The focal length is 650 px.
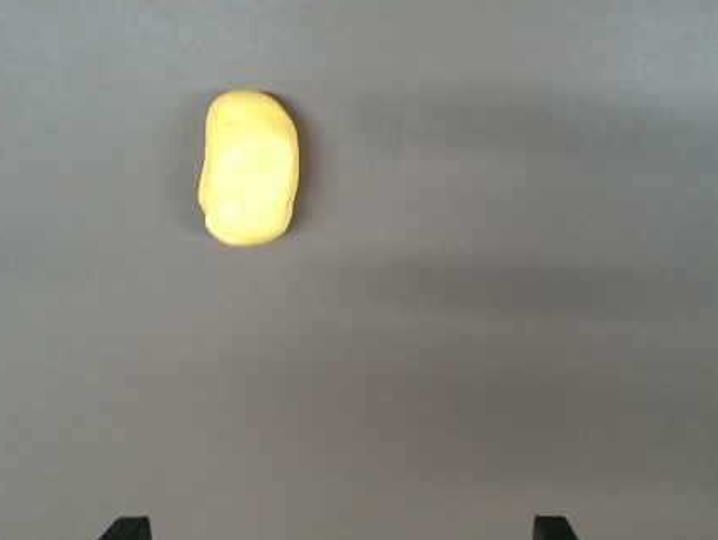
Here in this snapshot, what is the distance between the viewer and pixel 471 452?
48.1cm

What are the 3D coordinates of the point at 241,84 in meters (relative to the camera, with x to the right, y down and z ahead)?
(-0.071, -0.112, 0.403)

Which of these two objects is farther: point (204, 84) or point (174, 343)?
point (174, 343)

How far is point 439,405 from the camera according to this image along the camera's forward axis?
0.469 meters

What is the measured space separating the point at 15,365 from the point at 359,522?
0.277m

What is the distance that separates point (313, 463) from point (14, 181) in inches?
10.98

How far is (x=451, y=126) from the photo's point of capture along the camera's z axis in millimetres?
411

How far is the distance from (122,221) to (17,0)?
13.6 centimetres

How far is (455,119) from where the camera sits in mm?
410

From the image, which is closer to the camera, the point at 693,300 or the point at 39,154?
the point at 39,154

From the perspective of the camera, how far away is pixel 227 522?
0.497 m

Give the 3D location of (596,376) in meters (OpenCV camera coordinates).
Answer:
(0.175, 0.079, 0.465)

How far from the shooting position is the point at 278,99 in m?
0.406

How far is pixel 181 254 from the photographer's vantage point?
1.423 ft

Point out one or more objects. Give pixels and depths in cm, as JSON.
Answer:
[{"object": "potato", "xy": [249, 171], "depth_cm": 37.1}]

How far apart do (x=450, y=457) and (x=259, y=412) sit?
0.147 m

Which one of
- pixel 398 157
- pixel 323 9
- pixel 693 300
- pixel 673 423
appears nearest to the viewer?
pixel 323 9

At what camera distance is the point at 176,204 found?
0.424 m
